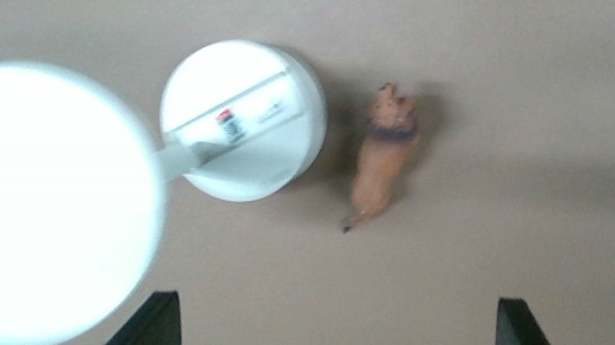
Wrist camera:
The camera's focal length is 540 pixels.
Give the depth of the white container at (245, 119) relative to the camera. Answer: Roughly 39.6 centimetres from the viewpoint.
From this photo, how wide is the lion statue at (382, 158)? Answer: About 3.3 centimetres.
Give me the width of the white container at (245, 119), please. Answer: Close to 12.6 centimetres.
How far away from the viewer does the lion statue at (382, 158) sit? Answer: It's roughly 34.4 centimetres from the lens.
